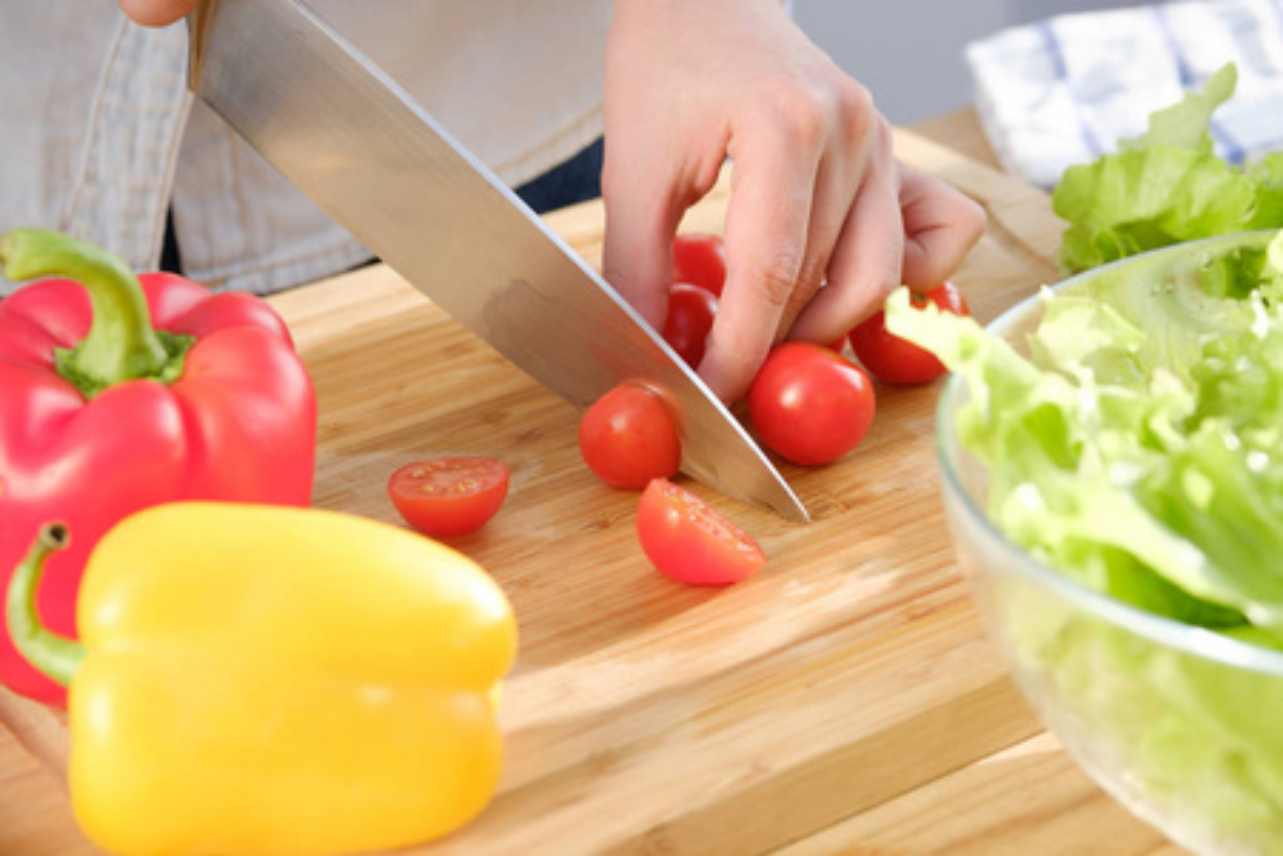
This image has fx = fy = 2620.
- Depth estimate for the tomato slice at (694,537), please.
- ~24.7 in
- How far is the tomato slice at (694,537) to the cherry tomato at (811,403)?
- ~2.6 in
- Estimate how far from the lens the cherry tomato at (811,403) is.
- ~26.5 in
